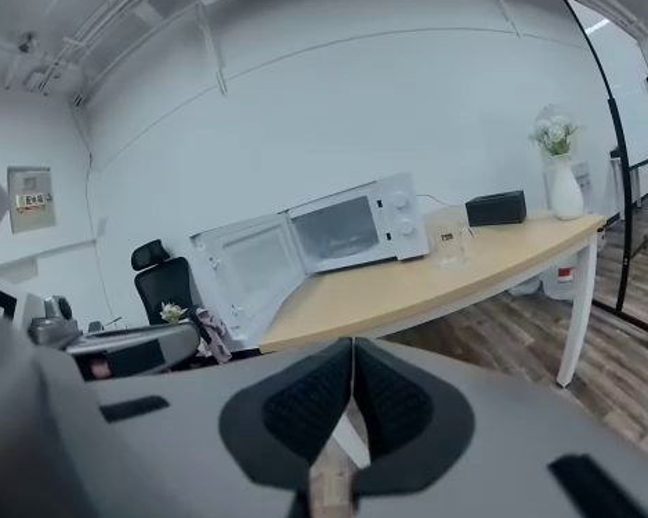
| sensor-to-cup at pixel (449, 242) distance | 44 centimetres. |
| depth reading for the point at (364, 43) | 104 centimetres. |
| the point at (393, 259) depth from viewpoint | 67 centimetres. |
| range to the point at (178, 205) | 147 centimetres. |
| the point at (503, 90) depth (from camera) | 97 centimetres. |
| the point at (278, 166)-the point at (499, 366) closer to camera | The point at (499, 366). |
